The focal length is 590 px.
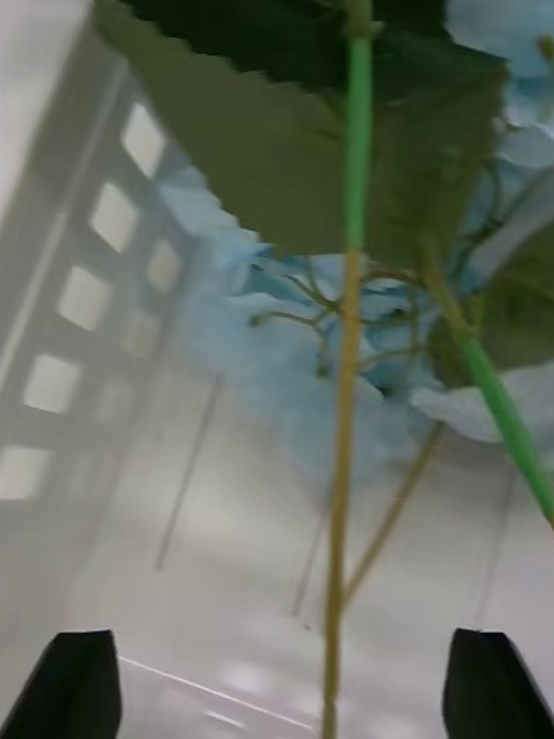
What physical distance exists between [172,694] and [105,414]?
9.9 centimetres

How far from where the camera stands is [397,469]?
0.698 feet

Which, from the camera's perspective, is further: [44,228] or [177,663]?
[177,663]

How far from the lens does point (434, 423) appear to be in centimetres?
21.3

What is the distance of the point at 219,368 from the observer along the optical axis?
0.23 m

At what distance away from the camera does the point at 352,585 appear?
206mm

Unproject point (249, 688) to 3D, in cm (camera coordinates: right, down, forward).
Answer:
(-0.9, 10.9, 20.2)

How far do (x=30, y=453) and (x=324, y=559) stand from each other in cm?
10.6

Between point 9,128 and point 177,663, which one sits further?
point 177,663

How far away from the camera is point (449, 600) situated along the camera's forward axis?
20.3cm

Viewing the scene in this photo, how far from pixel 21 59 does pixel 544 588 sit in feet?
0.73

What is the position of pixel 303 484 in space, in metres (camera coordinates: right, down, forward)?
(0.010, 0.042, 0.214)

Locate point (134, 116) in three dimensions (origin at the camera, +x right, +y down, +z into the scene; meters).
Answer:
(-0.041, -0.072, 0.166)

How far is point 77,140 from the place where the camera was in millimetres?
145

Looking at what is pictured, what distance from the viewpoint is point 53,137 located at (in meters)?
0.14

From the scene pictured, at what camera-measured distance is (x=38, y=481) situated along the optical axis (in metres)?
0.17

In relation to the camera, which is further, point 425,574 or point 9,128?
point 425,574

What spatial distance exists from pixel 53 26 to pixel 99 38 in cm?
1.1

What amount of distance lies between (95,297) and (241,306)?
6.9 centimetres

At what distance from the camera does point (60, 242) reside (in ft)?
0.49

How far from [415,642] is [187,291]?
152 mm
